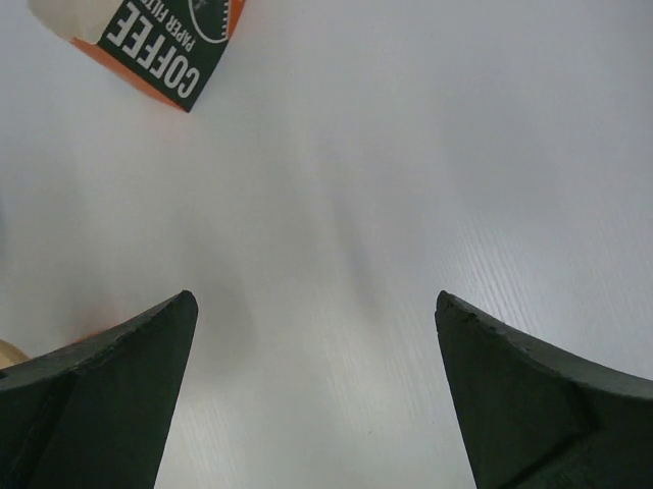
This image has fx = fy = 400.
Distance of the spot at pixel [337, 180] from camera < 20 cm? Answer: no
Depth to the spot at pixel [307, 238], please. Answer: around 34.7 cm
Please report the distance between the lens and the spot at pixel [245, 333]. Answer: around 35.2 cm
